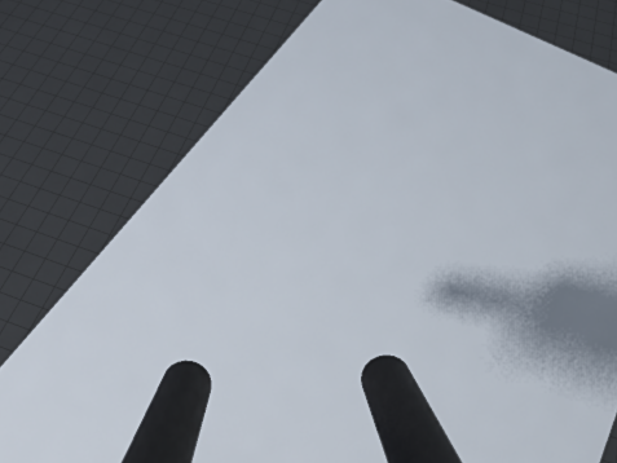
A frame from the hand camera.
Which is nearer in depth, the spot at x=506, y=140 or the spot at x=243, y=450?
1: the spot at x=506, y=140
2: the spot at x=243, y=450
2
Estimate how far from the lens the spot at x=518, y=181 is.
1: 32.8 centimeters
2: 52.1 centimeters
1
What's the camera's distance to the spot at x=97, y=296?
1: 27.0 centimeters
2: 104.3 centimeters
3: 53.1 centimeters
1
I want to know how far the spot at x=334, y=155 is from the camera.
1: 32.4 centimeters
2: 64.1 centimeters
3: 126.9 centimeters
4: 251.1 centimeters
1
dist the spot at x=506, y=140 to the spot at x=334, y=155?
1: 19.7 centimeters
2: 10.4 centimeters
2
